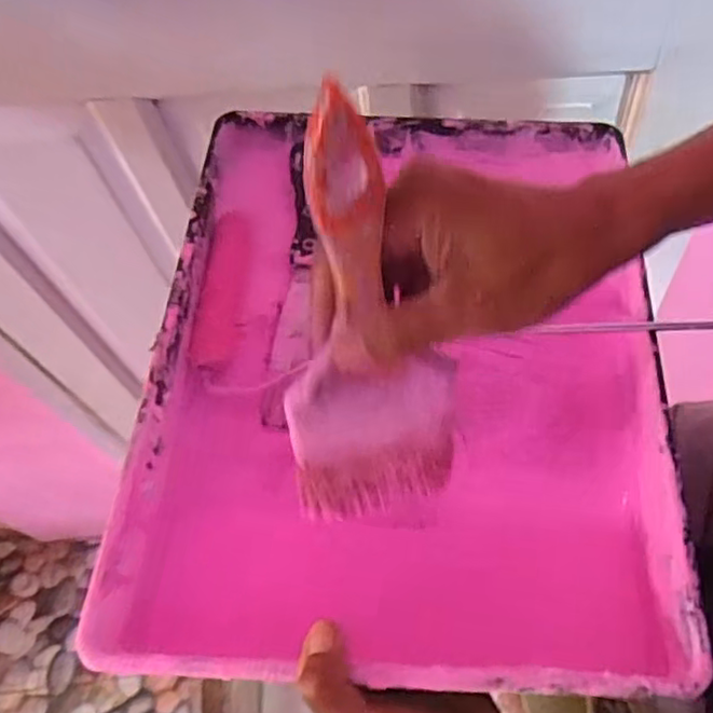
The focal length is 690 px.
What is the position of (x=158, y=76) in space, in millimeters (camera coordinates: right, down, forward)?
(-156, -221, 554)

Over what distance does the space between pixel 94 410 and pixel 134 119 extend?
2.126 ft

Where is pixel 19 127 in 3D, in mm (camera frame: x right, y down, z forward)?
(-289, -197, 613)

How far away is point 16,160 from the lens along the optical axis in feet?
2.131

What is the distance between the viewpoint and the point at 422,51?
0.535 metres

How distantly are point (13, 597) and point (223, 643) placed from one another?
6.267 ft

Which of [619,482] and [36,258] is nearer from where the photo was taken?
[619,482]

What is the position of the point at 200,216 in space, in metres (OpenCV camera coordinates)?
(-0.098, -0.088, 0.440)

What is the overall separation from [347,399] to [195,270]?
18.3 centimetres

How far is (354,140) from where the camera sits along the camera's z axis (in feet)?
0.705

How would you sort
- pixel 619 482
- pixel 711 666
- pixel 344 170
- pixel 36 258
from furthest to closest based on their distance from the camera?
pixel 36 258 → pixel 619 482 → pixel 711 666 → pixel 344 170

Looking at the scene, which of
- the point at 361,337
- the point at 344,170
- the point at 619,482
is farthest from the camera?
the point at 619,482

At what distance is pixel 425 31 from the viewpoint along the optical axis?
518mm

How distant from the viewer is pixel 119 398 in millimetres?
1068

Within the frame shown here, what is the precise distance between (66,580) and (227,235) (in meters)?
1.867

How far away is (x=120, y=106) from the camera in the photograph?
0.584 m

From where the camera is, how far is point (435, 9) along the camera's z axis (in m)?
0.500

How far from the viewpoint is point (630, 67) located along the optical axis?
1.723 ft

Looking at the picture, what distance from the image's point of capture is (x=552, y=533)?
39.9 centimetres

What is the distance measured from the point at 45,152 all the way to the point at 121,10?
0.610 feet

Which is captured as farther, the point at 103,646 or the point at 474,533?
the point at 474,533

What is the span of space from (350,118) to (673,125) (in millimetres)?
455
